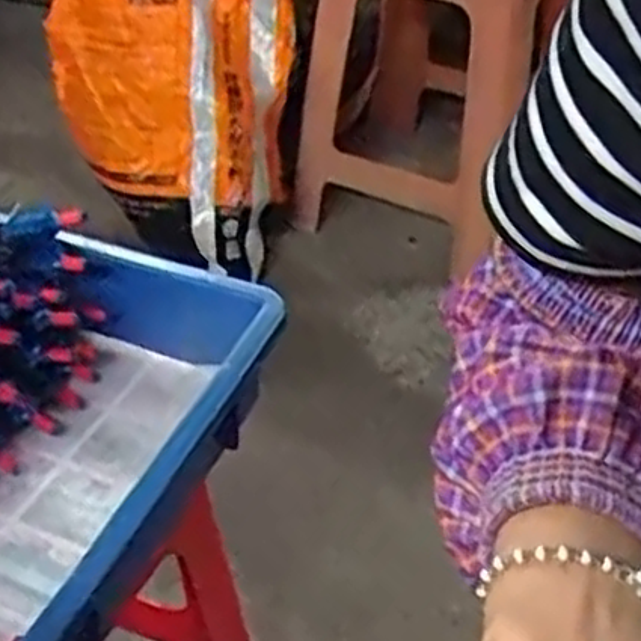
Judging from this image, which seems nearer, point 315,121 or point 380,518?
point 380,518

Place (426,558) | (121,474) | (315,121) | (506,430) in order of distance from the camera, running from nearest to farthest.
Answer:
(506,430) → (121,474) → (426,558) → (315,121)

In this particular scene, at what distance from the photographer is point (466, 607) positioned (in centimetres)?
105.4

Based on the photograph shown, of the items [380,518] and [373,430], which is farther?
[373,430]

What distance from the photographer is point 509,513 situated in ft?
1.097

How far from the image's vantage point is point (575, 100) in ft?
1.047

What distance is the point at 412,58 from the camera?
1.643 metres

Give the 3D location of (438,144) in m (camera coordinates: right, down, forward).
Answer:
(0.198, -0.296, 1.738)

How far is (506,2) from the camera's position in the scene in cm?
123.0

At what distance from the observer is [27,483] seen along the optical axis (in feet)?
1.858

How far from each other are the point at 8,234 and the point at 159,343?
4.13 inches

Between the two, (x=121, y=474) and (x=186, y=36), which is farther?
(x=186, y=36)

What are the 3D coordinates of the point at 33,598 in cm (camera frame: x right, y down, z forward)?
(-14.2, 13.8, 50.2)

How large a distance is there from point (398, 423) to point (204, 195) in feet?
1.320

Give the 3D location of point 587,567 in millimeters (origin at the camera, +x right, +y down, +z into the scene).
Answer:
(81, 75, 304)

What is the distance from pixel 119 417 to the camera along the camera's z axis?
611mm

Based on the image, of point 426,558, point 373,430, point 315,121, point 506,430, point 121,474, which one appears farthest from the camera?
point 315,121

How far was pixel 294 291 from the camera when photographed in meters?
1.477

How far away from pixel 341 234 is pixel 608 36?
4.042 feet

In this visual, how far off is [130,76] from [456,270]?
51.1 centimetres

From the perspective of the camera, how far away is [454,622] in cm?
103.3

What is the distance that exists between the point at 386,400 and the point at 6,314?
0.796 metres

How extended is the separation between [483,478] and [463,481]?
15 mm
